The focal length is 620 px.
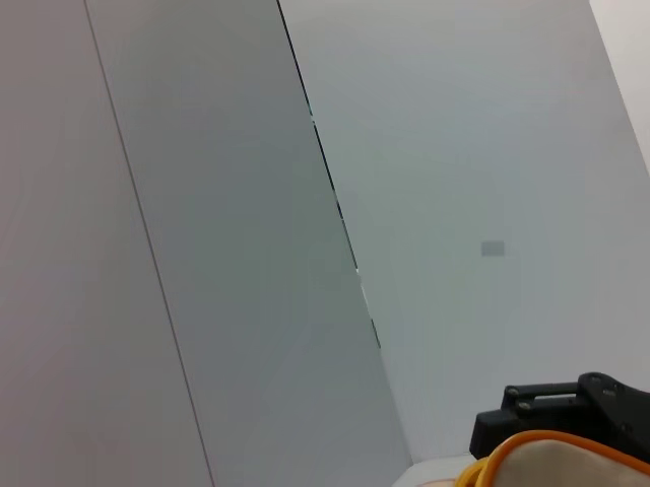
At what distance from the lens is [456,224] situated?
2.804 ft

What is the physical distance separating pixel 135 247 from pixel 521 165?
50.1 cm

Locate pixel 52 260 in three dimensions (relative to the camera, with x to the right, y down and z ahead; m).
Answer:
(-0.219, 0.011, 0.514)

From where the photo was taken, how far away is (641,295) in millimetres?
762

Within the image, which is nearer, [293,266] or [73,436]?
[73,436]

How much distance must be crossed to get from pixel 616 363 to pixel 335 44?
57.9cm

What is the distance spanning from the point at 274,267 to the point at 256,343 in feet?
0.356

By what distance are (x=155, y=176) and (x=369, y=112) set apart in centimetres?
37.1

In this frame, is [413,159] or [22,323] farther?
[413,159]

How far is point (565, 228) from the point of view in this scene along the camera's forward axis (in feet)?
2.603

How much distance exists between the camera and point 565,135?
78.3 cm

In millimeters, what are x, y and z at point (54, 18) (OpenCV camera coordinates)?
(-247, -214, 586)

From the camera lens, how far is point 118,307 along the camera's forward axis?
556mm

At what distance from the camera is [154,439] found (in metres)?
0.546

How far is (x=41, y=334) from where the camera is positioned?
487 millimetres

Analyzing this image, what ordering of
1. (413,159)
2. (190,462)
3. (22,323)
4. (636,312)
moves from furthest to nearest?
(413,159)
(636,312)
(190,462)
(22,323)

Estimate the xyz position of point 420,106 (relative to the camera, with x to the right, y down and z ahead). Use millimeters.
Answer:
(143, -196, 862)

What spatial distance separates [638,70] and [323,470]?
1036 millimetres

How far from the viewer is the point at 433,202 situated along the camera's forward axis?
0.867 metres

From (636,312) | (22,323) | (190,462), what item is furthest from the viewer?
(636,312)

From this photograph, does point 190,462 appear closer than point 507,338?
Yes

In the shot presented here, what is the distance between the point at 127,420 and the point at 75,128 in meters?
0.268

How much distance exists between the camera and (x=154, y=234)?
2.027ft
